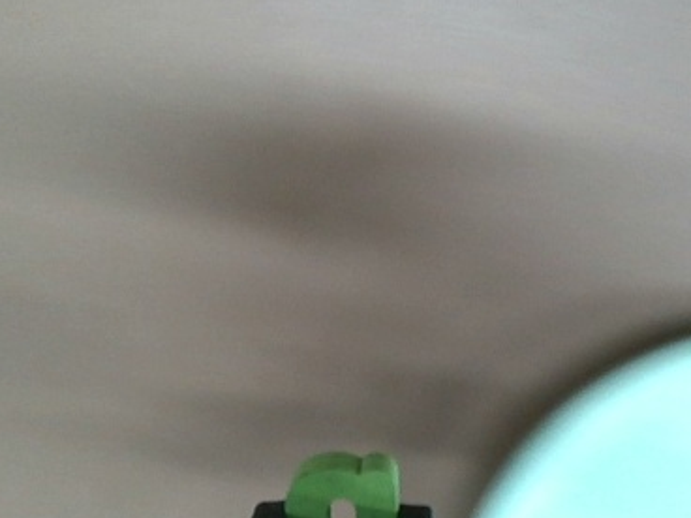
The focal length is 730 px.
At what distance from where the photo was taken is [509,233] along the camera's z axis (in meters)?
0.22

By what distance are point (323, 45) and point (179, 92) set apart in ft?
0.15

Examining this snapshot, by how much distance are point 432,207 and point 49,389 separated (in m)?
0.14

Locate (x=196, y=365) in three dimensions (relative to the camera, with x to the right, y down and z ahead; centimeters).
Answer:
(-4.8, 3.5, 23.9)

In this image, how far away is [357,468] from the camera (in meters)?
0.15

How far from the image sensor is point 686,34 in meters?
0.20

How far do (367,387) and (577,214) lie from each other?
8.7cm

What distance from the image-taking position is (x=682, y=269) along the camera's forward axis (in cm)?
22.1

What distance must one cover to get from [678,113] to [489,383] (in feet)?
0.33

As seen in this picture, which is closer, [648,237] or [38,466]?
[648,237]

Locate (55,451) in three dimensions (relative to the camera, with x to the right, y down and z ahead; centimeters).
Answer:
(-9.8, 6.5, 25.0)

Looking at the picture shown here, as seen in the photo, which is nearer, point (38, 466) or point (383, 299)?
point (383, 299)

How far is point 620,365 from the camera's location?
0.23m

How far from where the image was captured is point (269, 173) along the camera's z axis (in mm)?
222

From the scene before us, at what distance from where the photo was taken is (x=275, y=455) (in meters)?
0.25

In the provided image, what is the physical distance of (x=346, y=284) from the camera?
9.01 inches

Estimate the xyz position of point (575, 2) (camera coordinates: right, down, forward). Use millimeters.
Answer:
(65, -73, 204)

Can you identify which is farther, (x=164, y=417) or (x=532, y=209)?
(x=164, y=417)

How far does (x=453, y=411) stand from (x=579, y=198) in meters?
0.08

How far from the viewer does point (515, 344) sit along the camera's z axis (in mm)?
230
